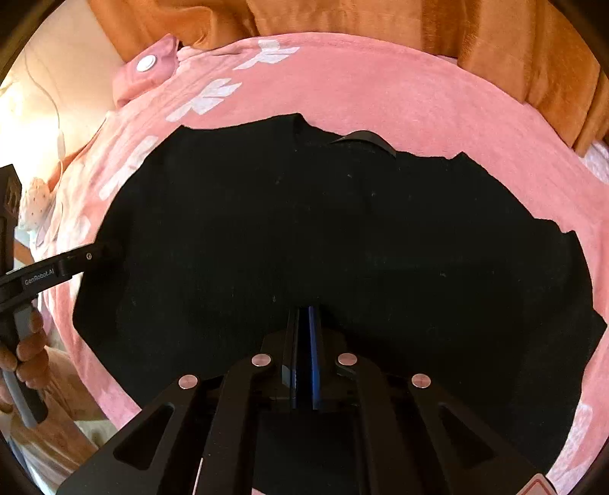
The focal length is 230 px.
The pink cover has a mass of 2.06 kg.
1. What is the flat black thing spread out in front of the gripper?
It is a piece of black fabric that looks like a garment.
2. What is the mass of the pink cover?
2.06 kg
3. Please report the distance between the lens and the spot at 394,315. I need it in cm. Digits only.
12.4
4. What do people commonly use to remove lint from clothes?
A lint roller
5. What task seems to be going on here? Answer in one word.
Folding
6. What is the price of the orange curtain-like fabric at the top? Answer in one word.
Unknown
